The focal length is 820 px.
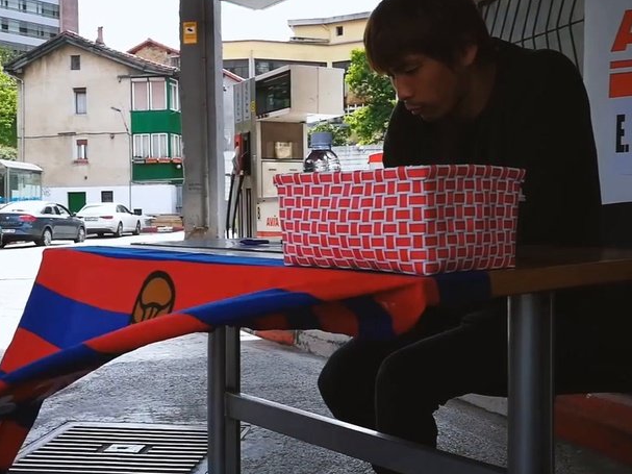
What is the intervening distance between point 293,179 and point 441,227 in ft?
0.90

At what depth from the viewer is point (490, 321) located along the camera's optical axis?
64.3 inches

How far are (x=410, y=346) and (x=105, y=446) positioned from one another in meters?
2.11

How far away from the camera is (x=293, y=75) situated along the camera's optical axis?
996 cm

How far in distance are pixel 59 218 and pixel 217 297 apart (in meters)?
24.7

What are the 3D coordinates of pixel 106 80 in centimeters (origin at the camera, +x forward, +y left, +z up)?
(4461, 1150, 858)

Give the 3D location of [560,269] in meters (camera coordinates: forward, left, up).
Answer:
(1.21, -0.36, -0.05)

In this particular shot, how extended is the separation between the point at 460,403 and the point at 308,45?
66267mm

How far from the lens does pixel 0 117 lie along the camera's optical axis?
51.7m

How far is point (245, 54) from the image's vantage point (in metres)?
64.8

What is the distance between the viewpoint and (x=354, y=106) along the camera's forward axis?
5948 cm

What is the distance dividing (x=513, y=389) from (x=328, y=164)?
6495 mm

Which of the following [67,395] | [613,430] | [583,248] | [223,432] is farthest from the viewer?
[67,395]

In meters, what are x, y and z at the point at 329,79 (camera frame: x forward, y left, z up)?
(10.36, -0.17, 1.99)

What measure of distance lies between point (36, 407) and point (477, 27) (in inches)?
48.4

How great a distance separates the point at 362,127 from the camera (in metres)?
33.3

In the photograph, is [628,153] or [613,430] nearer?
[613,430]

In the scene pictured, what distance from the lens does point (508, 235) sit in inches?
48.5

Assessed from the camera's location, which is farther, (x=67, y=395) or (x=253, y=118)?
(x=253, y=118)

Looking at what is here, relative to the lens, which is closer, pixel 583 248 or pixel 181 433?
pixel 583 248

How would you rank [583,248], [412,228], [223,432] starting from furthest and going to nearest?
[223,432] → [583,248] → [412,228]

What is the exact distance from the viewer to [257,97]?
10.6 metres

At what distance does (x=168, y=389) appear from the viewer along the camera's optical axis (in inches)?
178
